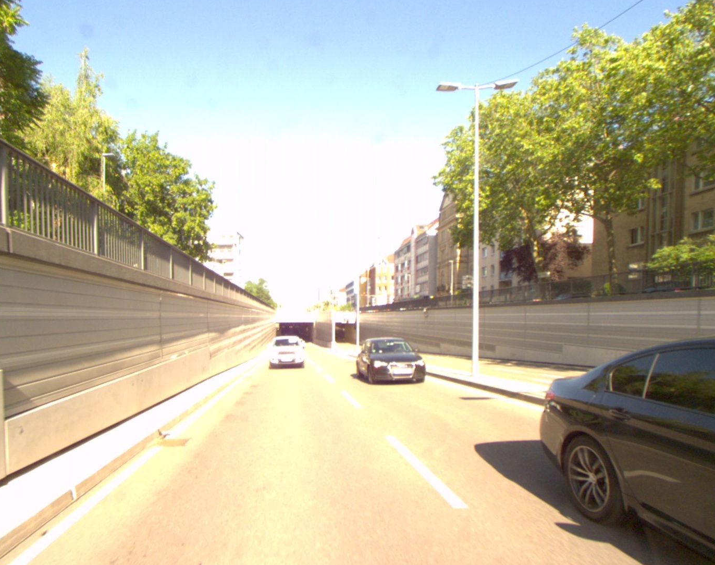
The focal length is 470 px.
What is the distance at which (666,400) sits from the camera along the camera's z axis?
15.7 feet

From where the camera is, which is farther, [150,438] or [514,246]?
[514,246]

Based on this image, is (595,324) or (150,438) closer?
(150,438)

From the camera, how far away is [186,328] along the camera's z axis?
1230 centimetres

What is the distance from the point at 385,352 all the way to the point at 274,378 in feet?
15.0

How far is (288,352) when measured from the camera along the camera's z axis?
76.4ft

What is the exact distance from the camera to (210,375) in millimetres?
15362

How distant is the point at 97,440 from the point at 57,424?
1222 mm

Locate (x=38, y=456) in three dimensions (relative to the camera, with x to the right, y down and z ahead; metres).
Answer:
(-3.49, 1.87, 4.51)

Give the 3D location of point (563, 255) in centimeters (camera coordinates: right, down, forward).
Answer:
(1901, -218, 4966)

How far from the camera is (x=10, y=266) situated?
4.16 m

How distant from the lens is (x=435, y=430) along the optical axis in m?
7.99

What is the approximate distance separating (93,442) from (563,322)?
24.7m

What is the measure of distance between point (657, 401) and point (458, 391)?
9.40m

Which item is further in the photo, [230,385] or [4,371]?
[230,385]

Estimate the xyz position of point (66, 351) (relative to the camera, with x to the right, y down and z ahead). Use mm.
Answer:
(-3688, 852, 5431)

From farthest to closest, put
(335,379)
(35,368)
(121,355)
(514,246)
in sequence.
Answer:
(514,246)
(335,379)
(121,355)
(35,368)

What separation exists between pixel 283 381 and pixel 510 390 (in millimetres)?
8350

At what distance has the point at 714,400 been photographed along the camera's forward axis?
15.6 ft

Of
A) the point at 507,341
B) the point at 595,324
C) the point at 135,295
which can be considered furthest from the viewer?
the point at 507,341

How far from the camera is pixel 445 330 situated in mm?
44531

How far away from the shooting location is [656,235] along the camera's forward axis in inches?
1610

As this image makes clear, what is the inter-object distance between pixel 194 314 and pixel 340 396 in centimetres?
492
